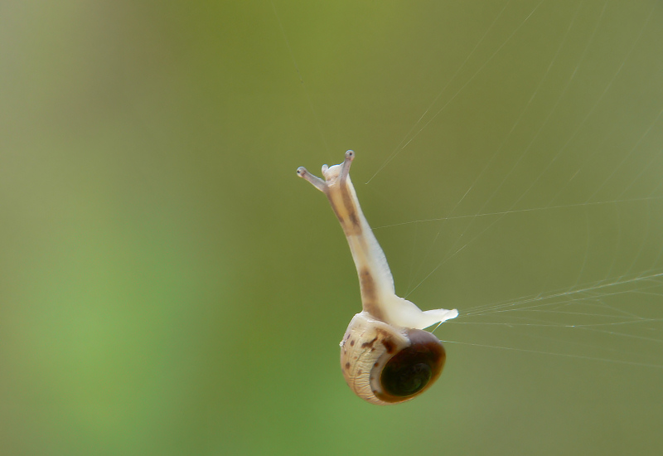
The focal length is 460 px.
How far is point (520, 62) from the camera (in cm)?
3.7
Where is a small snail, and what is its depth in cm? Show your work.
Location: (384, 314)
Endpoints: (334, 165), (408, 399)
Size in pixels = sqrt((408 - 334)^2 + (399 - 165)^2) = 245 px
Real size ≈ 1.3 cm
Depth = focal length * real size / size in pixels = 460 * 1.3 / 245 = 2.4 cm
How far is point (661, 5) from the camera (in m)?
0.035
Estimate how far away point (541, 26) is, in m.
0.036
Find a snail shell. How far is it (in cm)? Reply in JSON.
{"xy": [389, 360], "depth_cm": 2.4}
